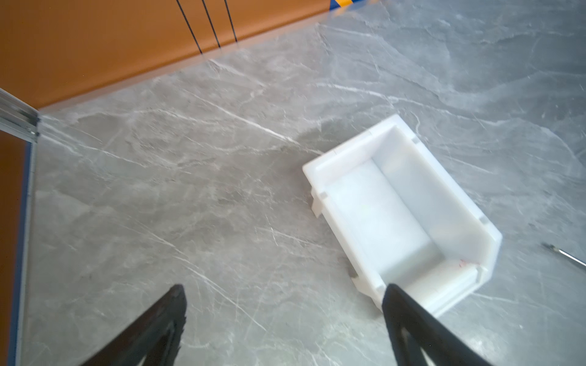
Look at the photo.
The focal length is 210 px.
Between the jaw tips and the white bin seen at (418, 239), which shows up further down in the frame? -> In the frame, the jaw tips appear further down.
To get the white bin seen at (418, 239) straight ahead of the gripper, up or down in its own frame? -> To aim directly at the white bin seen at (418, 239), the end effector must shift, in its own frame, down.
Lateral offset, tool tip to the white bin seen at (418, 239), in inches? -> With respect to the gripper tips, the lateral displacement of the white bin seen at (418, 239) is 6.4in right.
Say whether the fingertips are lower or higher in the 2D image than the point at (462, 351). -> The fingertips are higher in the 2D image.
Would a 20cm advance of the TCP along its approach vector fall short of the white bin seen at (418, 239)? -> No.
